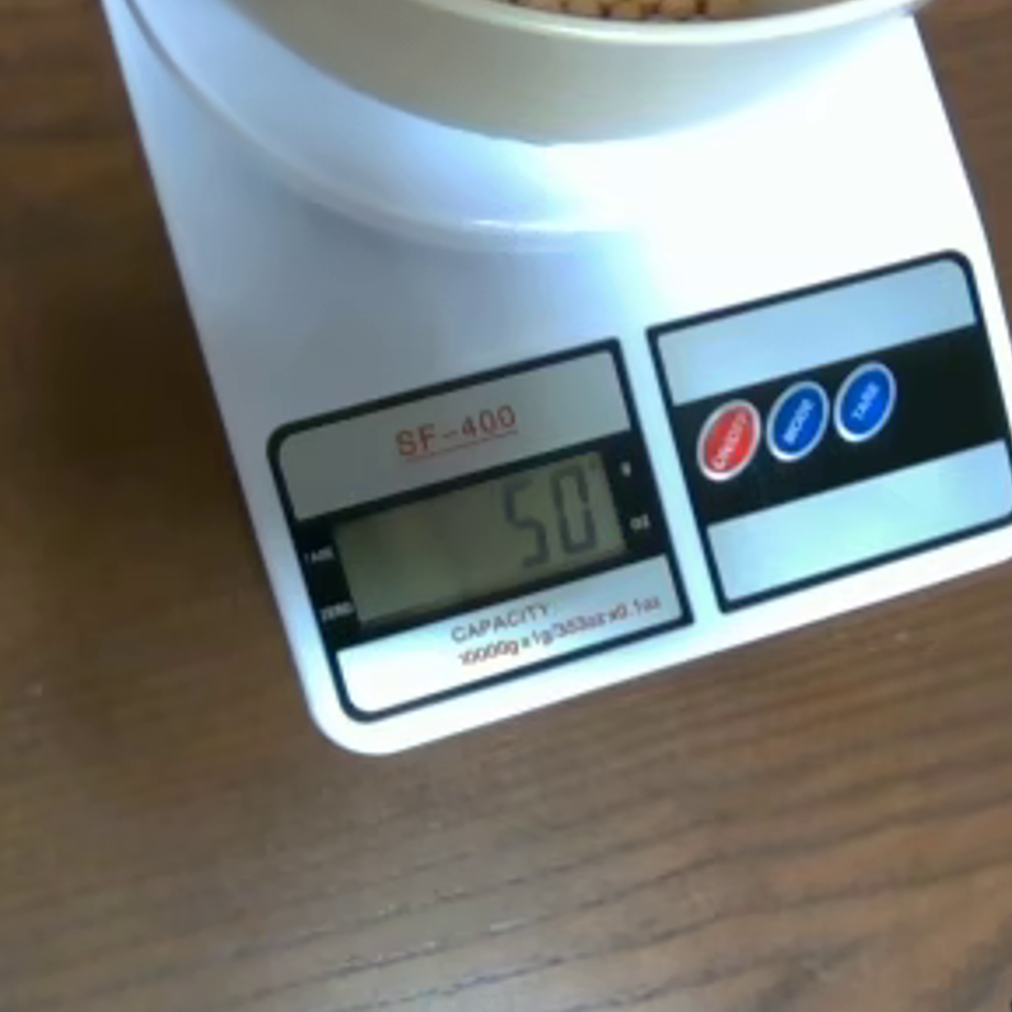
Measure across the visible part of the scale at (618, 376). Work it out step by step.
Real size ≈ 14.9 cm
Opposite edges: (210, 377), (957, 161)
Size in pixels = √((957 − 210)² + (377 − 161)²) = 778 px
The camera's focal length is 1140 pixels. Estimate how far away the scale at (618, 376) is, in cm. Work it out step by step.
Distance = focal length × real size / size in pixels = 1140 × 14.9 / 778 = 21.8 cm
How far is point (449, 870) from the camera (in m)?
0.220
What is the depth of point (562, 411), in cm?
20.9
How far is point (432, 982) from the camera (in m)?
0.217
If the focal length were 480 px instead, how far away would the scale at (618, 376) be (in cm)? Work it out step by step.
Distance = focal length × real size / size in pixels = 480 × 14.9 / 778 = 9.2 cm
